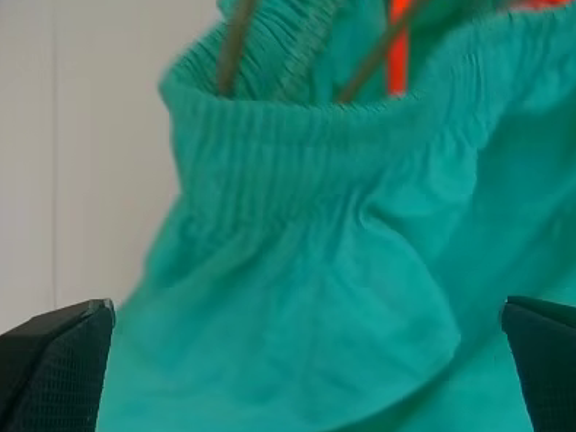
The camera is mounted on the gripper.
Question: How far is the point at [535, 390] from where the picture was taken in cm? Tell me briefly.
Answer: Somewhere near 9.4 centimetres.

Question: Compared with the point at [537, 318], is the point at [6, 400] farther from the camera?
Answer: no

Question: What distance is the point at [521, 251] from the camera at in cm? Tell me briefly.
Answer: About 16.0 centimetres.

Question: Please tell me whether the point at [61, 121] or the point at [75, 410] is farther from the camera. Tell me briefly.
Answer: The point at [61, 121] is the farther one.

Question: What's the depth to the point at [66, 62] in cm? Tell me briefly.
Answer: Roughly 40.8 centimetres.

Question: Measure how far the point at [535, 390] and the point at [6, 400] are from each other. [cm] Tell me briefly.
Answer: Around 8.0 centimetres, point to point.

